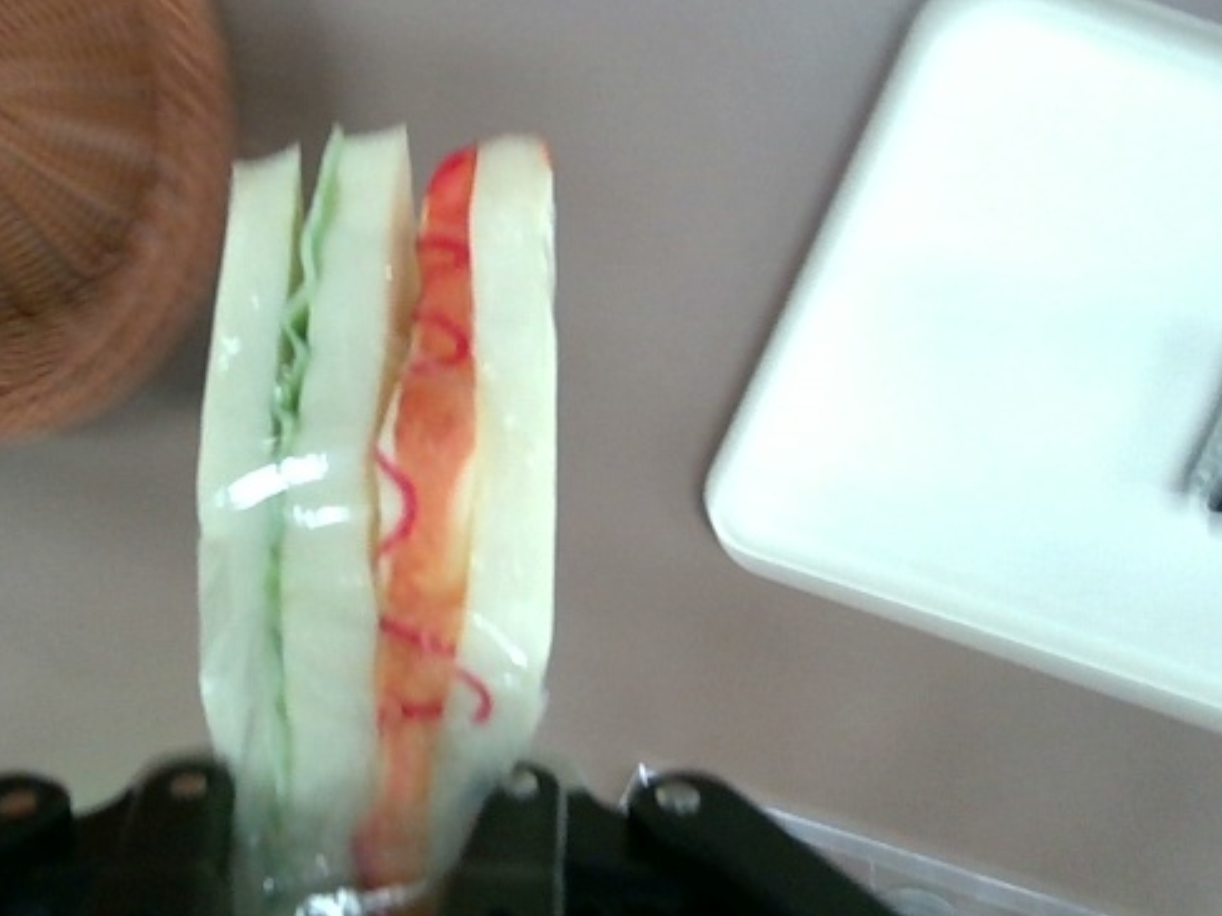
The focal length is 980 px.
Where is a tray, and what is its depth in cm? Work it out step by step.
Position in the image: (1004, 410)
Endpoints: (980, 649), (1195, 22)
Size in the image = √((1195 − 980)² + (649 − 22)²) = 663 px
Actual size ≈ 27.9 cm
Depth = focal length × actual size ÷ size in the image = 980 × 27.9 ÷ 663 = 41.2 cm
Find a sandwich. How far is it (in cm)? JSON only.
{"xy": [382, 510], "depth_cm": 11.3}
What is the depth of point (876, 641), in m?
0.46
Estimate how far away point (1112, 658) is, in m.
0.45
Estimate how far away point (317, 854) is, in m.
0.11
